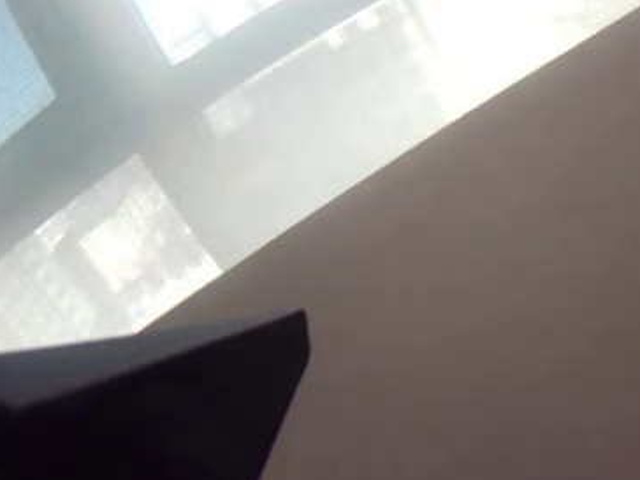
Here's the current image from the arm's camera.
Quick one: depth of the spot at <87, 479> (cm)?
about 6.1 centimeters
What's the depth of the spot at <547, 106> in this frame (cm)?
about 43.3 centimeters
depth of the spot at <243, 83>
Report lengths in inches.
about 25.9 inches
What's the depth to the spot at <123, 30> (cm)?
about 61.9 centimeters
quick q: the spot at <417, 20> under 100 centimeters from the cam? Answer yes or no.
yes
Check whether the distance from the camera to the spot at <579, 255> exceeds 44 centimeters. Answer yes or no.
no
